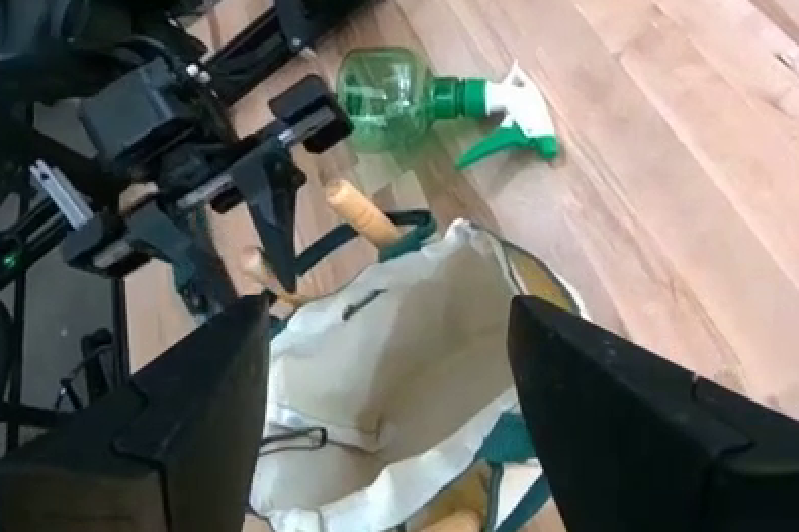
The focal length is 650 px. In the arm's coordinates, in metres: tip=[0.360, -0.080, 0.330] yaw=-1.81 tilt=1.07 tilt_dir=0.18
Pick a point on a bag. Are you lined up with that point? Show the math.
Bag: pixel (395, 435)
Going straight down, the gripper lands at: (747, 521)
Offset right in the image ≈ -0.205 m
Offset up in the image ≈ 0.071 m
Image right, in the arm's axes = (cos(yaw), sin(yaw)) = (cos(-1.81), sin(-1.81)) = (-0.237, -0.972)
Image up, in the arm's axes = (-sin(yaw), cos(yaw)) = (0.972, -0.237)
Move = offset right × image right + offset up × image up = -0.205 × (-0.237, -0.972) + 0.071 × (0.972, -0.237) = (0.118, 0.182) m
Goal = tip + move = (0.360, -0.080) + (0.118, 0.182) = (0.478, 0.102) m
Length of the move = √(0.118² + 0.182²) = 0.217 m
Lined up (within 0.02 m)? 0.217 ≥ 0.02, so no
